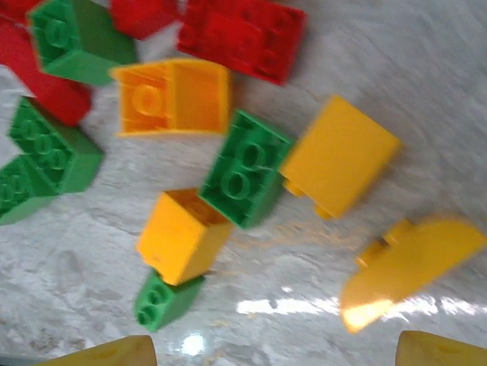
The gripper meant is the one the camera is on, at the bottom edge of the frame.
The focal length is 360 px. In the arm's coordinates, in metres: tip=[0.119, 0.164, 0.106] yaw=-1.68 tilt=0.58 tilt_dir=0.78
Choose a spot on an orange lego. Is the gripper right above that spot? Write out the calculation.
Orange lego: pixel (183, 237)
Going straight down, the gripper lands at: (340, 291)
Offset right in the picture ≈ -0.078 m
Offset up in the picture ≈ 0.020 m
Picture right, in the arm's axes = (cos(yaw), sin(yaw)) = (cos(-1.68), sin(-1.68)) = (-0.109, -0.994)
Picture up, in the arm's axes = (-sin(yaw), cos(yaw)) = (0.994, -0.109)
Move = offset right · picture right + offset up · picture up = -0.078 · (-0.109, -0.994) + 0.020 · (0.994, -0.109) = (0.028, 0.075) m
New position = tip + move = (0.119, 0.164) + (0.028, 0.075) = (0.147, 0.239) m
Length of the move = √(0.028² + 0.075²) = 0.080 m
Lined up (within 0.02 m)? 0.080 ≥ 0.02, so no
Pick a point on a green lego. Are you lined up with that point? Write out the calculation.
Green lego: pixel (242, 187)
Going straight down, the gripper lands at: (340, 291)
Offset right in the picture ≈ -0.053 m
Offset up in the picture ≈ 0.043 m
Picture right, in the arm's axes = (cos(yaw), sin(yaw)) = (cos(-1.68), sin(-1.68)) = (-0.109, -0.994)
Picture up, in the arm's axes = (-sin(yaw), cos(yaw)) = (0.994, -0.109)
Move = offset right · picture right + offset up · picture up = -0.053 · (-0.109, -0.994) + 0.043 · (0.994, -0.109) = (0.049, 0.048) m
New position = tip + move = (0.119, 0.164) + (0.049, 0.048) = (0.168, 0.212) m
Length of the move = √(0.049² + 0.048²) = 0.069 m
Lined up (within 0.02 m)? 0.069 ≥ 0.02, so no
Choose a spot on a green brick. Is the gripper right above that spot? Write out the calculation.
Green brick: pixel (78, 43)
Going straight down, the gripper lands at: (340, 291)
Offset right in the picture ≈ -0.127 m
Offset up in the picture ≈ 0.117 m
Picture right, in the arm's axes = (cos(yaw), sin(yaw)) = (cos(-1.68), sin(-1.68)) = (-0.109, -0.994)
Picture up, in the arm's axes = (-sin(yaw), cos(yaw)) = (0.994, -0.109)
Move = offset right · picture right + offset up · picture up = -0.127 · (-0.109, -0.994) + 0.117 · (0.994, -0.109) = (0.130, 0.113) m
New position = tip + move = (0.119, 0.164) + (0.130, 0.113) = (0.249, 0.277) m
Length of the move = √(0.130² + 0.113²) = 0.172 m
Lined up (within 0.02 m)? 0.172 ≥ 0.02, so no
